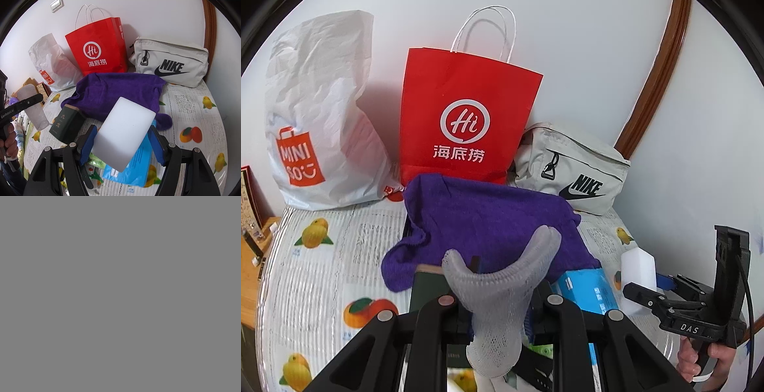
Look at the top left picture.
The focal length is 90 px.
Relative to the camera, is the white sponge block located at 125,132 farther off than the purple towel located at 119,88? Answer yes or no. No
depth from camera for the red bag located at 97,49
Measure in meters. It's roughly 0.325 m from the lens.
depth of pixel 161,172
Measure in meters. That's 0.165 m.
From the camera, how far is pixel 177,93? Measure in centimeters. Close to 30.8 cm.
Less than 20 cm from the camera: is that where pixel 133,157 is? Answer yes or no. Yes
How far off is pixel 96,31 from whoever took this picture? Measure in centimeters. Maybe 26.4 cm.
